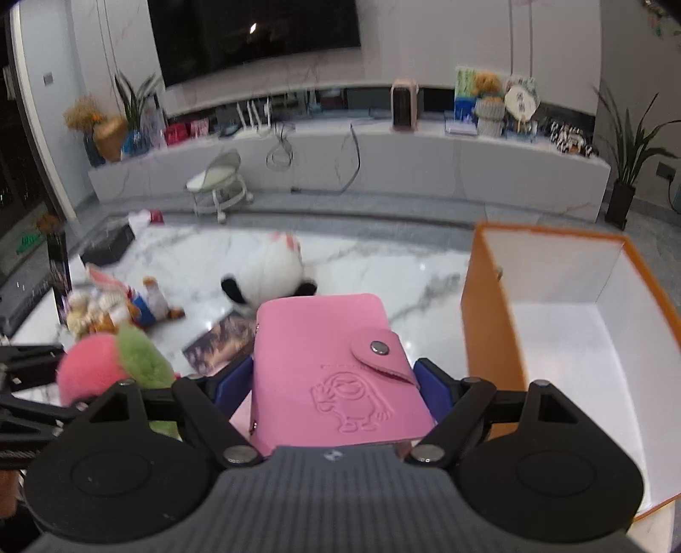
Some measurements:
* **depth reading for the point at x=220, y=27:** 4 feet
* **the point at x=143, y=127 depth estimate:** 6 feet
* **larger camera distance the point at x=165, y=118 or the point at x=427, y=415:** the point at x=165, y=118
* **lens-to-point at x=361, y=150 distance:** 4 feet
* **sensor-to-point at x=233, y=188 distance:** 5 feet
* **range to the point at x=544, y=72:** 3 feet
